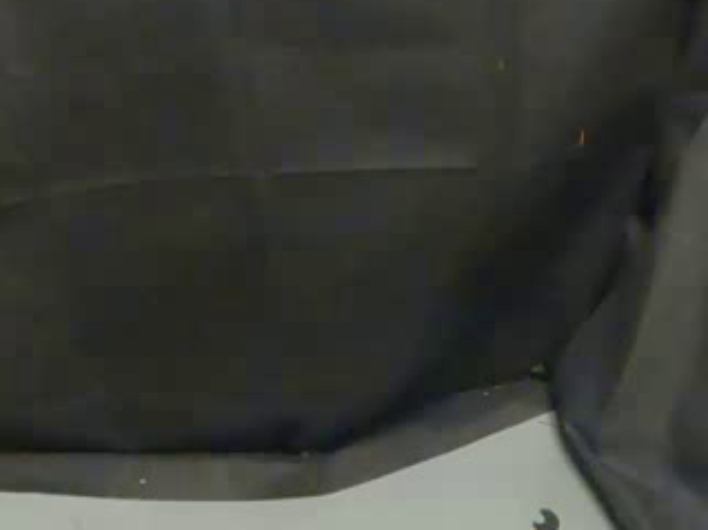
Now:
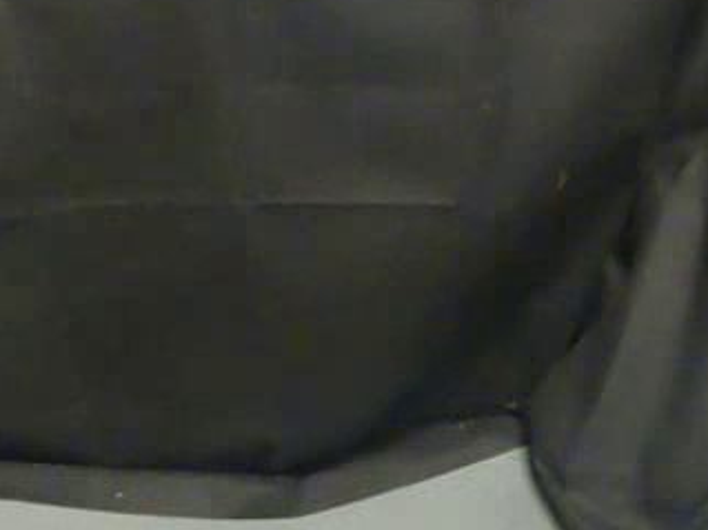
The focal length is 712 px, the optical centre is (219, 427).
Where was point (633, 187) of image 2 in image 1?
[650, 145]
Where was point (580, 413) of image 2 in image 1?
[609, 376]
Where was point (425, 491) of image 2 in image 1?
[453, 461]
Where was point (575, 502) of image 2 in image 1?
[609, 466]
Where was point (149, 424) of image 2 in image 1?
[170, 409]
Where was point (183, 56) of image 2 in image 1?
[182, 26]
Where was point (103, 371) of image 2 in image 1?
[118, 357]
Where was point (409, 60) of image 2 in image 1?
[417, 22]
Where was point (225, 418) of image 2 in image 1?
[247, 398]
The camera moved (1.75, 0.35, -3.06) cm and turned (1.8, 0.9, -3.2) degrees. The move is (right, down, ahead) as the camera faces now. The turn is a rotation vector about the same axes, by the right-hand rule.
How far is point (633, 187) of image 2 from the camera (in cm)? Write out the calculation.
Same point in image 1: (650, 145)
Lens distortion: too large to triangulate
Depth ≈ 80.0 cm
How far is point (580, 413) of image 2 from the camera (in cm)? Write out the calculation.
Same point in image 1: (609, 376)
Lens distortion: too large to triangulate
Depth ≈ 101.7 cm
